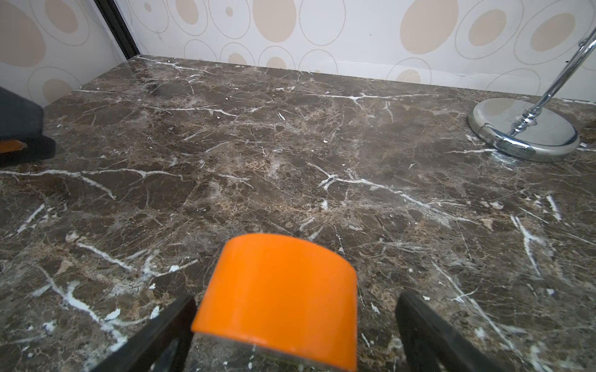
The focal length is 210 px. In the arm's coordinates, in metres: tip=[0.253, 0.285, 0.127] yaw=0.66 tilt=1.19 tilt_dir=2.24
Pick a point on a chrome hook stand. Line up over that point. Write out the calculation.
Chrome hook stand: pixel (522, 132)
Where the gripper would land: (298, 303)
Error right in the image ≈ 0.348 m
Error up in the image ≈ 0.251 m
Image right, in the arm's axes = (cos(yaw), sin(yaw)) = (cos(0.66), sin(0.66)) = (0.790, 0.613)
Image up, in the arm's axes = (-sin(yaw), cos(yaw)) = (-0.613, 0.790)
Move = error right × image right + error up × image up = 0.348 × (0.790, 0.613) + 0.251 × (-0.613, 0.790) = (0.121, 0.412) m
Target = tip + move = (0.253, 0.285) + (0.121, 0.412) = (0.374, 0.697) m
Distance to move = √(0.121² + 0.412²) = 0.429 m
Lined up to begin with (within 0.02 m)? 0.429 ≥ 0.02, so no
